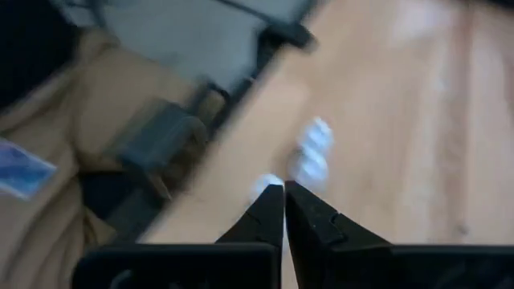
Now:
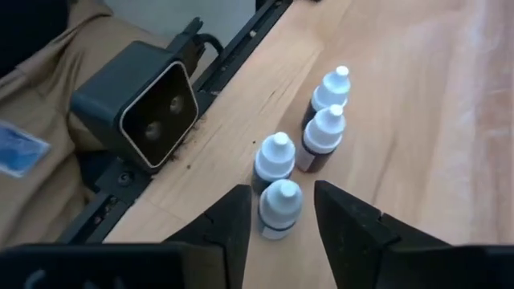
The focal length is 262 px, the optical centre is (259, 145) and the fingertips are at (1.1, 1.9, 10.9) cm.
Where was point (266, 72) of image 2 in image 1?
[261, 115]
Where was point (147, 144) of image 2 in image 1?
[167, 179]
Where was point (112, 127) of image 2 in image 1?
[146, 170]
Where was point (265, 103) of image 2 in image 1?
[260, 144]
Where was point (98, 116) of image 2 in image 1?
[135, 162]
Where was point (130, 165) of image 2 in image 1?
[148, 194]
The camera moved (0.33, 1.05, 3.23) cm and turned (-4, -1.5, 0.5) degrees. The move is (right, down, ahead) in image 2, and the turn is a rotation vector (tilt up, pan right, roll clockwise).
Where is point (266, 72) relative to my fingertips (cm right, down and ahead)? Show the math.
Same point in image 1: (261, 115)
Lens distortion: small
Corrected for the turn = (261, 115) rotated by (4, 1.5, -0.5) degrees = (268, 96)
Disparity in y = 96 - 72 = 24 px
Pixels from centre = 96 - 145 = -49 px
Depth = (focal length · move down - pixels from centre · move ahead) / disparity = (262 · 1.05 - (-49) · 3.23) / 24 = (275.1 - (-158.27)) / 24 = 433.37 / 24 = 18.1 cm
Right of the camera = (x - centre x) · depth / focal length = (266 - 259) · 18.1 / 262 = 0.5 cm
Down from the camera = (y - centre y) · depth / focal length = (72 - 145) · 18.1 / 262 = -5.0 cm
Offset = (right, down, depth) - fingertips = (0.5, -5.0, 18.1) - (1.1, 1.9, 10.9) = (-0.6, -6.9, 7.2) cm
If I closed now, would that point be between the fingertips? no
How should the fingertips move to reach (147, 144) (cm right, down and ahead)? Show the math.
Same point in image 1: (167, 179)
Lens distortion: small
Corrected for the turn = (167, 179) rotated by (4, 1.5, -0.5) degrees = (175, 161)
Disparity in x = 175 - 147 = 28 px
Pixels from centre = 175 - 259 = -84 px
Depth = (focal length · move right - pixels from centre · move ahead) / disparity = (262 · 0.33 - (-84) · 3.23) / 28 = (86.46 - (-271.32)) / 28 = 357.78 / 28 = 12.8 cm
Right of the camera = (x - centre x) · depth / focal length = (147 - 259) · 12.8 / 262 = -5.5 cm
Down from the camera = (y - centre y) · depth / focal length = (144 - 145) · 12.8 / 262 = 0.0 cm
Offset = (right, down, depth) - fingertips = (-5.5, 0.0, 12.8) - (1.1, 1.9, 10.9) = (-6.6, -1.9, 1.9) cm
If I closed now, would that point be between the fingertips? no
